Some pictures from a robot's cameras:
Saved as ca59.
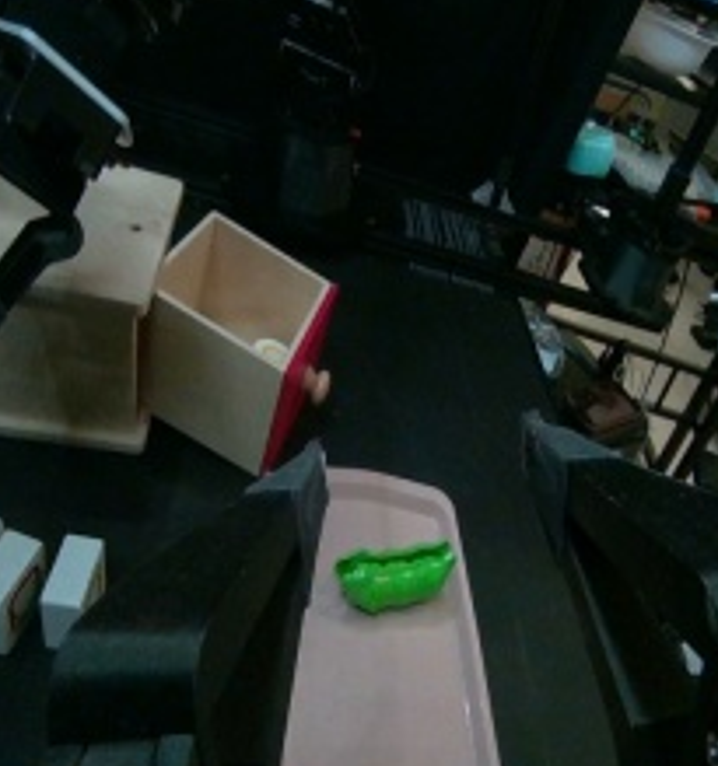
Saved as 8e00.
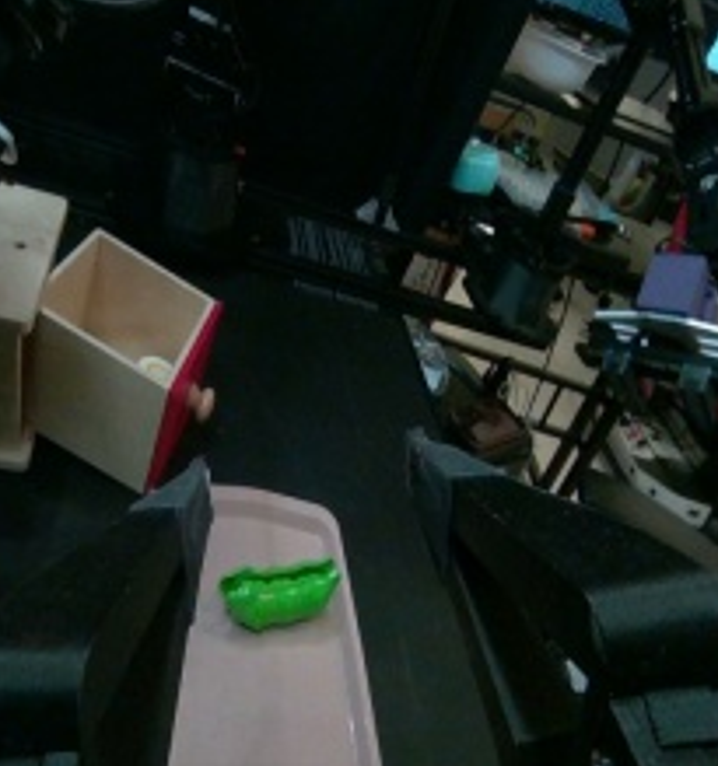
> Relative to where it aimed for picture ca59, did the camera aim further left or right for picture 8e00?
Right
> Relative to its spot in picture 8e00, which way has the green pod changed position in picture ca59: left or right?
Right
